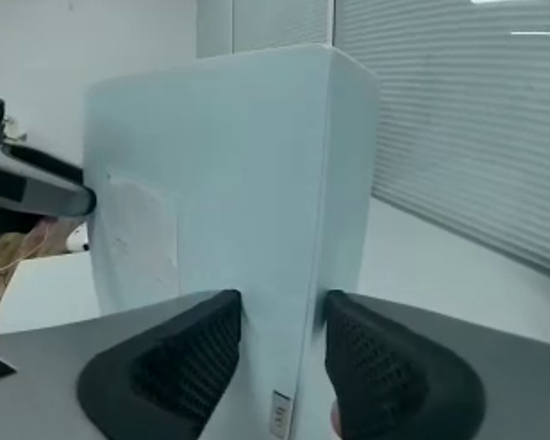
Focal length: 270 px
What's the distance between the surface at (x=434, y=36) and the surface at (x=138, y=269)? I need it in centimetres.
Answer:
82.6 centimeters
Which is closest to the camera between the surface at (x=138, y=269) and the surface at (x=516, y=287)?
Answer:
the surface at (x=138, y=269)
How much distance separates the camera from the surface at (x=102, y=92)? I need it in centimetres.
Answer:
15.5 centimeters
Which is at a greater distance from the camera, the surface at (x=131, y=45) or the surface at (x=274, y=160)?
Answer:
the surface at (x=131, y=45)
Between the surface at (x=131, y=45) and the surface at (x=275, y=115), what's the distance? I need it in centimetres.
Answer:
315.1 centimeters
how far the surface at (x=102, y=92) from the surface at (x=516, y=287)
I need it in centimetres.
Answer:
73.2 centimeters
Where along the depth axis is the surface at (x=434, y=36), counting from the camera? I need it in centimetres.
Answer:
55.4 centimeters
